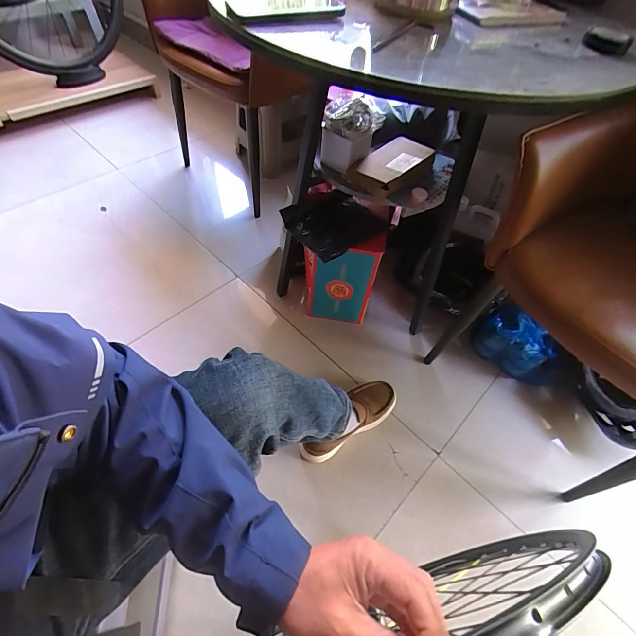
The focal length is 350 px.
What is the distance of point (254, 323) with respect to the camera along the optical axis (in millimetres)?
1034

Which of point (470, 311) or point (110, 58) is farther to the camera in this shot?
point (110, 58)

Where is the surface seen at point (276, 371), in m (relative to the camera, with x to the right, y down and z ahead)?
(-0.051, 0.066, 0.437)

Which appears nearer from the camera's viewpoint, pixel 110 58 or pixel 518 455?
pixel 518 455

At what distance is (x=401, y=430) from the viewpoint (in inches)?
34.37

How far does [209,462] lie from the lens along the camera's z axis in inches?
12.44

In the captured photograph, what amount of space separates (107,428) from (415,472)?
0.709 meters

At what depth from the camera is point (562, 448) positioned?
2.852 feet

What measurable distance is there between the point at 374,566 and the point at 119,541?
30.1cm

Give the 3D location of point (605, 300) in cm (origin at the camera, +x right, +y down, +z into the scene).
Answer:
(47.4, -2.8, 58.4)

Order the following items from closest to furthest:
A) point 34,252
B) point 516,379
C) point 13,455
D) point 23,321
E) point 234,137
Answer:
point 13,455, point 23,321, point 516,379, point 34,252, point 234,137

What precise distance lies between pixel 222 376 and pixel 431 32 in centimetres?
59.9

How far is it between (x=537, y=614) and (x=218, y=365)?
1.182 ft

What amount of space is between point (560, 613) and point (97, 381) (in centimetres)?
39.8

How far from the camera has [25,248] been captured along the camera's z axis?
3.976ft

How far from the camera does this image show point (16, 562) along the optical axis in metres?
0.206

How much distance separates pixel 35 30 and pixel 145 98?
522mm

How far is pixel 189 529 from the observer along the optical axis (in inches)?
11.64

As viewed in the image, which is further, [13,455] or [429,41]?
[429,41]

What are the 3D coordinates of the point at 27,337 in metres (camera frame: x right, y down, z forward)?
(-0.202, 0.013, 0.246)

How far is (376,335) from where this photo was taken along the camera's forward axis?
1.030 m

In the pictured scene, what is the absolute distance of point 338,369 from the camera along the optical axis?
97.4 cm

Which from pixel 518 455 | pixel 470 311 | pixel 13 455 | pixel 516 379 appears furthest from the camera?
pixel 516 379
